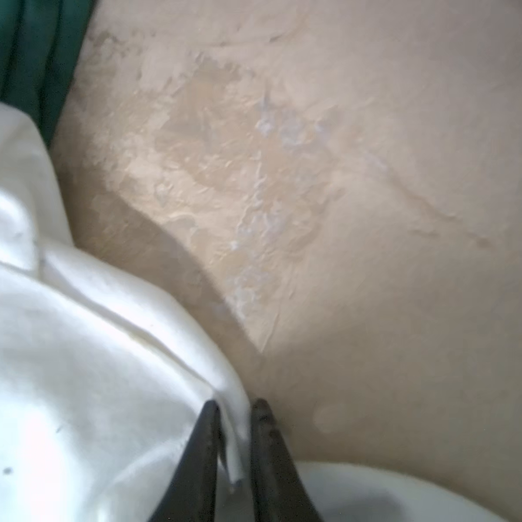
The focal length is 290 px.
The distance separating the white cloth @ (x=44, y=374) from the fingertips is 2.4 in.
